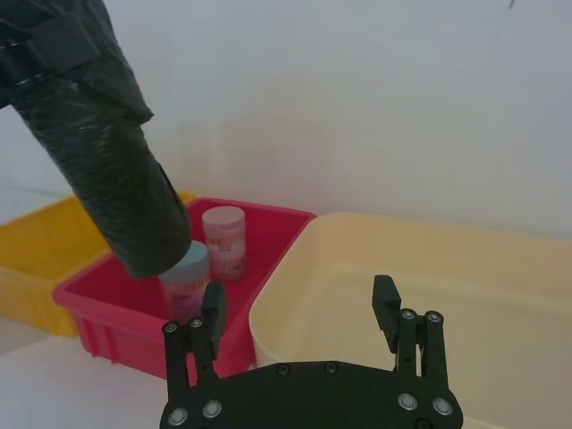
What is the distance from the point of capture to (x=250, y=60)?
45.0 cm

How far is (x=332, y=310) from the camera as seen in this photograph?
38.5cm

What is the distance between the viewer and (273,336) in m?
0.325

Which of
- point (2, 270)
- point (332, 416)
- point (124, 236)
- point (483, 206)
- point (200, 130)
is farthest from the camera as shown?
point (200, 130)

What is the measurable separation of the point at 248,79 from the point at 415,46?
8.17 inches

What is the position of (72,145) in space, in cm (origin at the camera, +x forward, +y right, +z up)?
(16.6, -10.2, 3.3)

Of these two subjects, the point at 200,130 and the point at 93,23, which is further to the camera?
the point at 200,130

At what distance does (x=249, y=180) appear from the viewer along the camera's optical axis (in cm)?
52.0

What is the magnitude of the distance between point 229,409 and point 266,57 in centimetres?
42.6

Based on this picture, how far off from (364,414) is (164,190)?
0.519 feet

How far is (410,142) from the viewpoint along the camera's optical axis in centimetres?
42.7

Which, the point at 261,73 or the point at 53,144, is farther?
the point at 261,73

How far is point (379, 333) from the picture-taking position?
354mm

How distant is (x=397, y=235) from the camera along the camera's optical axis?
0.424 metres

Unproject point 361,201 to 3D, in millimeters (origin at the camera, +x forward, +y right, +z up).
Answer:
(478, 100, 18)

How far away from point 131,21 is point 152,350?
1.439 ft

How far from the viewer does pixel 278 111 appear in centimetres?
46.5

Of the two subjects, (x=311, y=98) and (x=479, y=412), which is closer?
(x=479, y=412)

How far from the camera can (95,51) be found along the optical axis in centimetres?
14.9

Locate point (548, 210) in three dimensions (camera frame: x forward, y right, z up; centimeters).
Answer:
(40.5, 30.4, 0.5)

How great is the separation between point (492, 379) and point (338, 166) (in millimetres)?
288

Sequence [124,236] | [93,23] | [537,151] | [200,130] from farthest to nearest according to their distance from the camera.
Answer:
[200,130] > [537,151] > [124,236] > [93,23]

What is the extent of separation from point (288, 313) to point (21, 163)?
0.639 m
